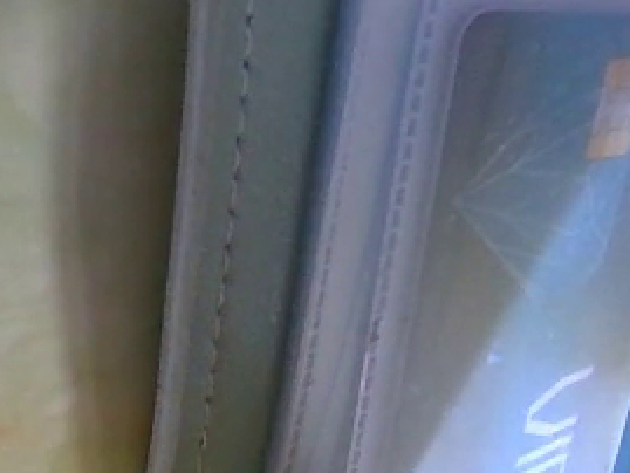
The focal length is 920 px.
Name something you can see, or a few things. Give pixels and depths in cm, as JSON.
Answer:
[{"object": "blue credit card", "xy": [560, 268], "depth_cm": 10.5}, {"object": "card holder", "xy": [256, 197], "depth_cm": 7.5}]

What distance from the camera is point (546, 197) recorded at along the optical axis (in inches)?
3.85

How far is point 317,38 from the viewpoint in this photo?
0.07 metres

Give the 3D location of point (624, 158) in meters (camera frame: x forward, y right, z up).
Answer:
(0.105, 0.035, 0.009)

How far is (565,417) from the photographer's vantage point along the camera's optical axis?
11.8 centimetres

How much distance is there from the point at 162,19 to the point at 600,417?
0.09 metres

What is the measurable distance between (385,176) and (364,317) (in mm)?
14

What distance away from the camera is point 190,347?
77 mm

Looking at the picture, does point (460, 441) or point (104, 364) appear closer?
point (104, 364)

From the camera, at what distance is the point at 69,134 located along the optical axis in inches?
2.70

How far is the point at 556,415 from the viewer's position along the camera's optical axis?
4.58 inches

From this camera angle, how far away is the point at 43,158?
68mm

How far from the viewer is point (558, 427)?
118mm

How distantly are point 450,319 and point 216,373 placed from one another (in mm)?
27

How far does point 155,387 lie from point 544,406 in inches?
2.08

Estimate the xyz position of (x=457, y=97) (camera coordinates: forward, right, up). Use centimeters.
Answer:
(8.3, 1.3, 1.3)

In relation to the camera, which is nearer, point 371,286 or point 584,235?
point 371,286
